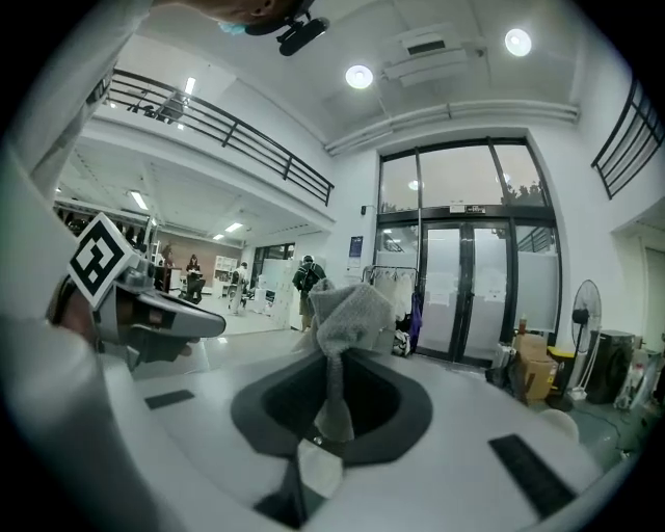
[INFO] camera-to-point x=250, y=251 distance: 514 cm.
[INFO] point x=480, y=231 observed depth: 208 cm.
[INFO] point x=363, y=254 distance from lens: 308 cm.
[INFO] closer to viewer point x=423, y=239 vs point x=369, y=171: Point x=423, y=239.
[INFO] farther object (point x=462, y=212 | point x=352, y=360): Point x=462, y=212.
